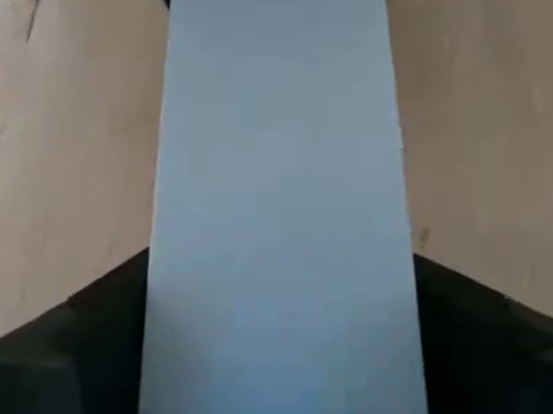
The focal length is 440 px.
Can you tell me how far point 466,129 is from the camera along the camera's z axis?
148mm

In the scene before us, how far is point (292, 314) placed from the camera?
0.267 ft

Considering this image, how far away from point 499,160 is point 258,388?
0.356ft

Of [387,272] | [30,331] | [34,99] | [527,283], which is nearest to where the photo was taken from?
[30,331]

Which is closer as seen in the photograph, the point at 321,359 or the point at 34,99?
the point at 321,359

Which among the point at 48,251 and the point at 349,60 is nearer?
the point at 349,60

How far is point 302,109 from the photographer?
0.093 meters

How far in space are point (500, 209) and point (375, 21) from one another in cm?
7.3

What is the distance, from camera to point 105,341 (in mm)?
68

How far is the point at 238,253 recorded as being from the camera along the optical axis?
0.084 metres

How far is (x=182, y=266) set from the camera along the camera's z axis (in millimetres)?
83

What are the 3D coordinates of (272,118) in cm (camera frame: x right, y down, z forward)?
(-0.1, -1.8, 9.2)

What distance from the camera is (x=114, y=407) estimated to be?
0.236ft

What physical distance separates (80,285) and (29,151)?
5.7 centimetres

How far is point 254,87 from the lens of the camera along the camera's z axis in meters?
0.094

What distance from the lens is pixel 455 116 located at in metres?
0.150

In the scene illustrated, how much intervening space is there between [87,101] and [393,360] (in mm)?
141

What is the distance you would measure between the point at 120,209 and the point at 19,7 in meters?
0.110

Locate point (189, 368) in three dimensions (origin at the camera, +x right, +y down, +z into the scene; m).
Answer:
(-0.016, 0.029, 0.078)

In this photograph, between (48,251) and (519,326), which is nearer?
(519,326)

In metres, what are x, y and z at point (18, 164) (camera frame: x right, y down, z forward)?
(-0.096, -0.016, 0.156)

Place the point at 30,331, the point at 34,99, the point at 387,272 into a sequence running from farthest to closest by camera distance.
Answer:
1. the point at 34,99
2. the point at 387,272
3. the point at 30,331

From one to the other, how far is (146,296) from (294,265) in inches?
1.15
